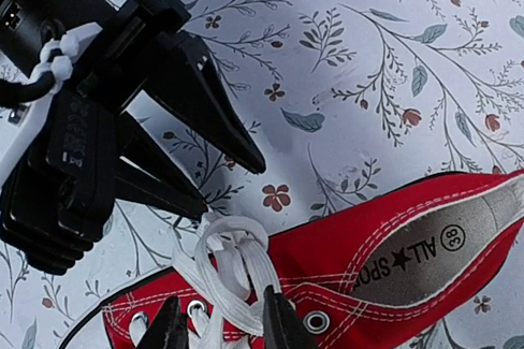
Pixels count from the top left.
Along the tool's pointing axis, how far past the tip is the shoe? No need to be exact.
4 centimeters.
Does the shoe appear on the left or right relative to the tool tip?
Right.
